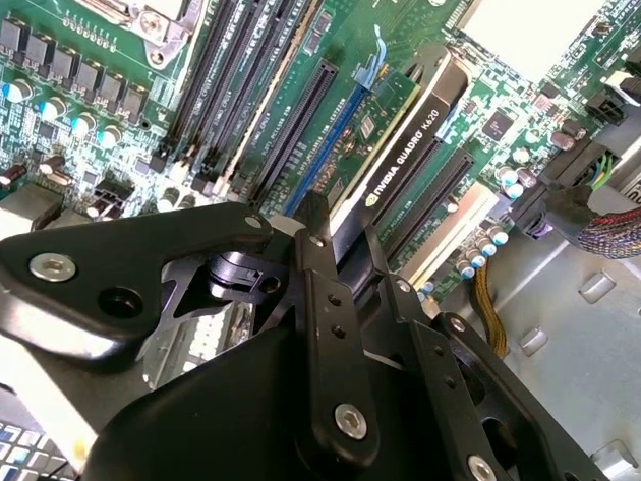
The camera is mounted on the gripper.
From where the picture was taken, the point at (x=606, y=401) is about 6 inches away.
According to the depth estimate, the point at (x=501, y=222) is 9 inches from the camera.
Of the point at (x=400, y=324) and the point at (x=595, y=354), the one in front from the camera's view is the point at (x=400, y=324).
